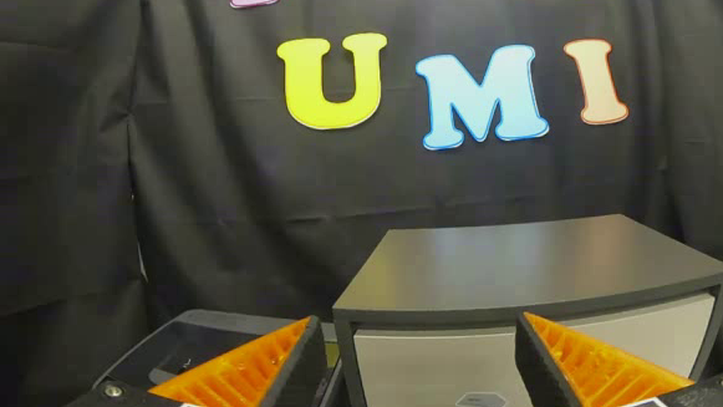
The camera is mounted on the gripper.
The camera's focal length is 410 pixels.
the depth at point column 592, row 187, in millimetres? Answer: roughly 1006 millimetres
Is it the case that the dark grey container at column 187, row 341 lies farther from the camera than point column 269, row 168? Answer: no
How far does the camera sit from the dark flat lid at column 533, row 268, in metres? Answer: roughly 0.388 metres
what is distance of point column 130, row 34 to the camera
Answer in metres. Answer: roughly 1.033 metres
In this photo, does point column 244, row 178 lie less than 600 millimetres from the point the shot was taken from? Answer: no
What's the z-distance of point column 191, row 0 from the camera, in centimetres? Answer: roughly 109.1 centimetres
